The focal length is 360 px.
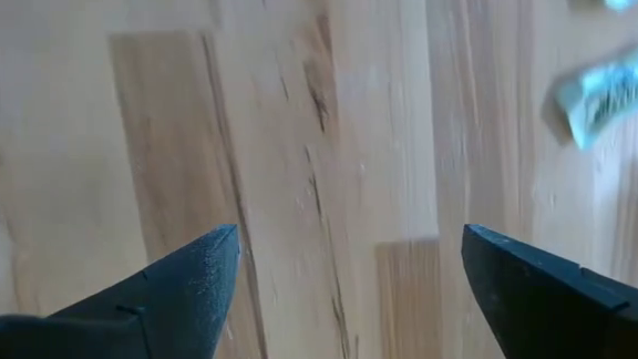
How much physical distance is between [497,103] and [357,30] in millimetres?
76

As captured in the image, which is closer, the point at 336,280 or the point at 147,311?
the point at 147,311

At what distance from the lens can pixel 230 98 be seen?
0.150 m

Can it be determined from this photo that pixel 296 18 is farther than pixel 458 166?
No

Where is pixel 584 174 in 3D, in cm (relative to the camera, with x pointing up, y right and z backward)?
(0.3, 13.6, -18.2)

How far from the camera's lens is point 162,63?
14.4cm

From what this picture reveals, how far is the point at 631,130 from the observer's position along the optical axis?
7.20 inches

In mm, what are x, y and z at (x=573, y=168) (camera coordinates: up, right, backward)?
(5, 129, -181)

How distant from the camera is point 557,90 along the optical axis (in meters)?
0.173

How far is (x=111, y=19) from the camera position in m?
0.139

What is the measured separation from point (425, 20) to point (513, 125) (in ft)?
0.216

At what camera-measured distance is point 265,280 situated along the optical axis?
16.3 centimetres

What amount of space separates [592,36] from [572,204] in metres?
0.084

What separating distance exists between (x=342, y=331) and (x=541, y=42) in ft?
0.549

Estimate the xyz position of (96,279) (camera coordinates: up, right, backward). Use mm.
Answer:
(-42, -94, -151)

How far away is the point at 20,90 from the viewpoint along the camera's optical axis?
0.137 metres

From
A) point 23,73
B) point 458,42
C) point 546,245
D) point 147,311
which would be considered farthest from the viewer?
point 546,245

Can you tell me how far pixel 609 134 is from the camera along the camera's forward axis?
0.594 feet

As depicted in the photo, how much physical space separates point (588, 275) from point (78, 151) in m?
0.170

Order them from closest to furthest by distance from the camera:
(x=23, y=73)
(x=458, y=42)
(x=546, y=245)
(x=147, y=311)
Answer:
(x=147, y=311), (x=23, y=73), (x=458, y=42), (x=546, y=245)

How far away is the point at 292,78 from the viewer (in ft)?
0.501

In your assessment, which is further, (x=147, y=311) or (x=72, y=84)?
(x=72, y=84)
